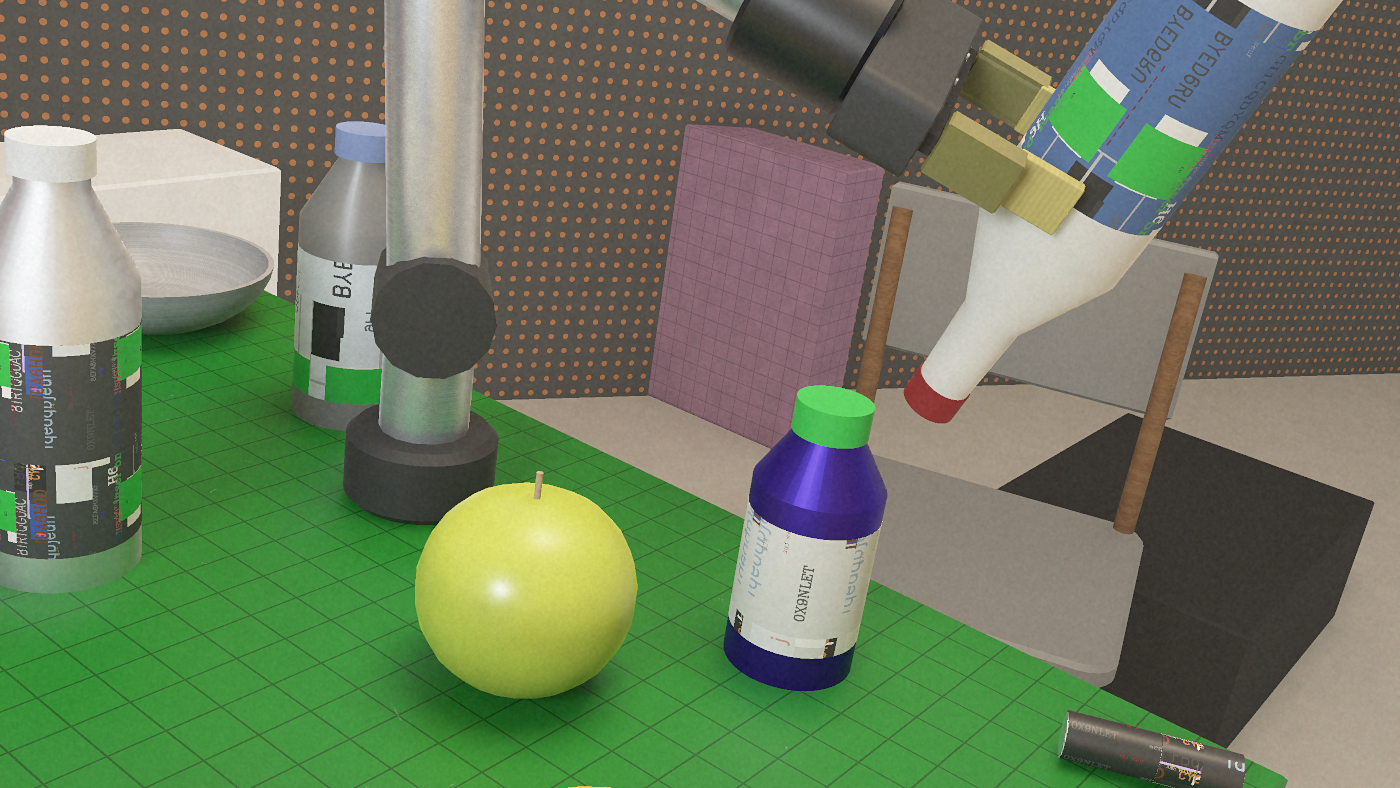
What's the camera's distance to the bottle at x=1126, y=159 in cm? 60.9 cm
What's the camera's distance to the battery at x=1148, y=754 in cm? 52.2 cm
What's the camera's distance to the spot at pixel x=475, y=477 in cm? 63.6 cm
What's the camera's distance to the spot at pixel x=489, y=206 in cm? 299.0 cm
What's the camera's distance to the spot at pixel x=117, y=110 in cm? 262.5 cm
